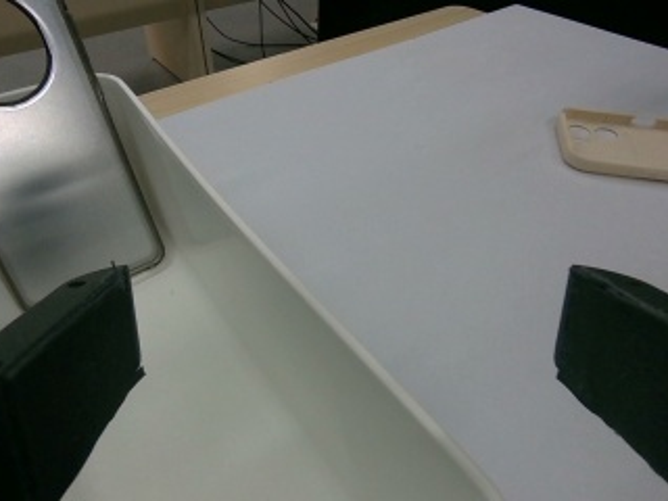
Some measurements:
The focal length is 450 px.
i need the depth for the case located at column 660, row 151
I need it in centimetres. The case located at column 660, row 151 sits about 36.9cm away.
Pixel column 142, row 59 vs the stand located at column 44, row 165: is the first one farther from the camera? Yep.
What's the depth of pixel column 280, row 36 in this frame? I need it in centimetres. About 206.1cm from the camera.
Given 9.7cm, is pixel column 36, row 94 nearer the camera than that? Nope.
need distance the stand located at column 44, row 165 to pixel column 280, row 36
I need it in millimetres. Approximately 2065mm.
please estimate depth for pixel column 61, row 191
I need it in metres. The depth is 0.230m.
